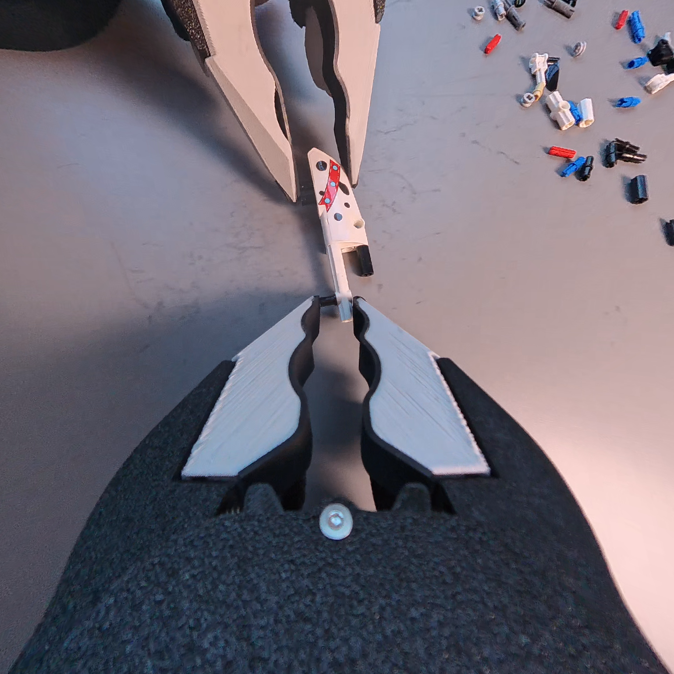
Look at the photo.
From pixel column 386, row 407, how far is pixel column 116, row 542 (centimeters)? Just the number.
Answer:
6.1
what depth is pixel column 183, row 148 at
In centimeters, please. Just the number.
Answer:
17.2
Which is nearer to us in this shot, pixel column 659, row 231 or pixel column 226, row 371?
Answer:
pixel column 226, row 371
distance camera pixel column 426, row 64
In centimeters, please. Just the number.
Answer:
19.5
